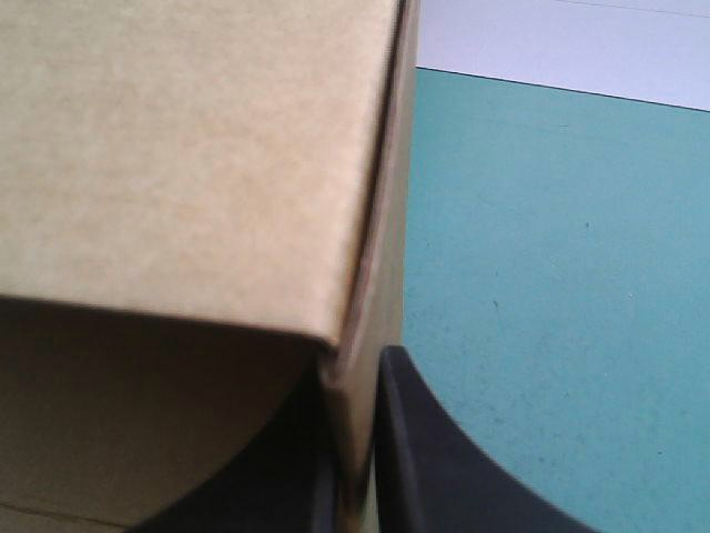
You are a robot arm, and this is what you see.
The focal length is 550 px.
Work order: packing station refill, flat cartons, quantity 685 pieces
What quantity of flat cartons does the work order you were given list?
685 pieces

How far does pixel [677, 36] sit from the point located at [190, 144] in inches?
21.3

Need the closer of the point located at [190, 144] and pixel [677, 36] to the camera.
point located at [190, 144]

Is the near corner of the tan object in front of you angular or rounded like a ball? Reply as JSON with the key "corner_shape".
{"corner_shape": "angular"}

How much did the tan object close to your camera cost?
I can't tell from the photo.

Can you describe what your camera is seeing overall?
A blurry tan, cardboard-like object with a sharp corner fills the left side of my view, very close to the camera. Behind it on the right is a flat teal surface with small marks on it, and a pale strip runs along the top. A dark shape or shadow spreads out at the bottom.

